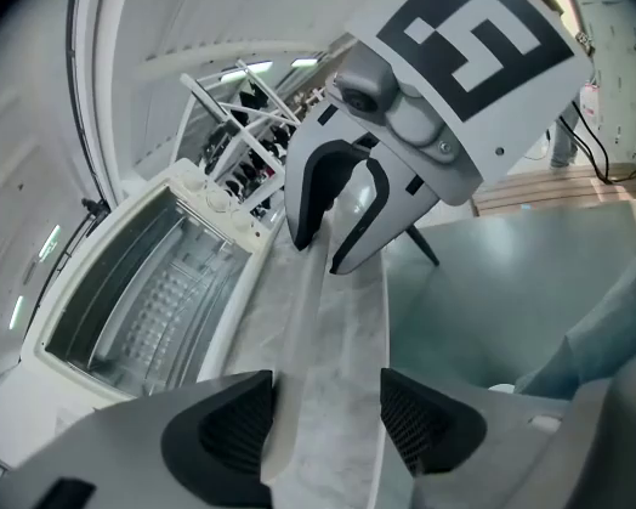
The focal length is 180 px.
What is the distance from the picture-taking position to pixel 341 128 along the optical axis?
121 mm

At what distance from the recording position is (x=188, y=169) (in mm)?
312

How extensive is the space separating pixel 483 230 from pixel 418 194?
1.045m

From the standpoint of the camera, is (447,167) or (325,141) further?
(325,141)

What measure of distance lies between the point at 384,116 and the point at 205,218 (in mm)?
334

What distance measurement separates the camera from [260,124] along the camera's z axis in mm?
1256

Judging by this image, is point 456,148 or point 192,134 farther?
point 192,134

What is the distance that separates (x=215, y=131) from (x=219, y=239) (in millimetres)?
1527

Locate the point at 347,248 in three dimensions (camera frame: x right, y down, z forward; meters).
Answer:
(0.023, -0.005, 0.142)

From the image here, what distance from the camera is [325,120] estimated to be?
12.3cm

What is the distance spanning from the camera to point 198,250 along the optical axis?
39.7 centimetres

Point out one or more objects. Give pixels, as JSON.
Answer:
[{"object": "white toaster oven", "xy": [126, 301]}]

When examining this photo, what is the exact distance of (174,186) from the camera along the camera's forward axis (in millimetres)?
285

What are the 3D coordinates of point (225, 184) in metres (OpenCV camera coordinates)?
(-1.276, -0.991, 2.388)

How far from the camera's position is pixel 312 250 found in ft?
0.512

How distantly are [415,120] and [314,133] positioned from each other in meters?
0.070

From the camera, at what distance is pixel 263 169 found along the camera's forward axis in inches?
78.20

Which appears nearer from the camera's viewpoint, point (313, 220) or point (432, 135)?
point (432, 135)
